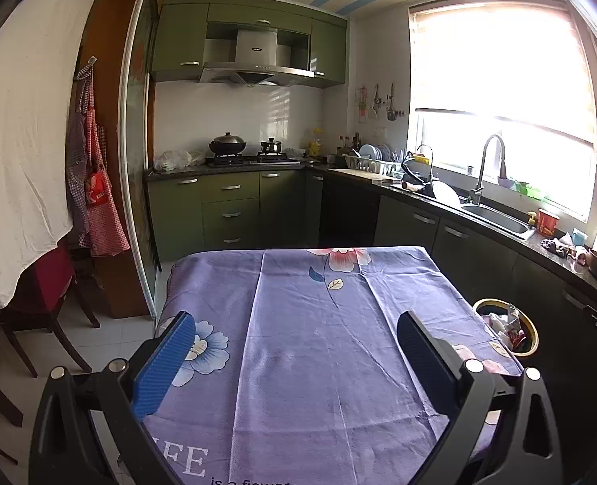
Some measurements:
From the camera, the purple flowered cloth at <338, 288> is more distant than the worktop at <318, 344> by 5.7 inches.
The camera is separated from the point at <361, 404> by 10.2 inches.
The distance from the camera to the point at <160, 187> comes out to 60.4 inches.
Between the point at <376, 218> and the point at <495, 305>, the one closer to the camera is the point at <495, 305>.
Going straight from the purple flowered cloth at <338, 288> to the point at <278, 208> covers 62.0 inches.
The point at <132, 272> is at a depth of 44.6 inches.
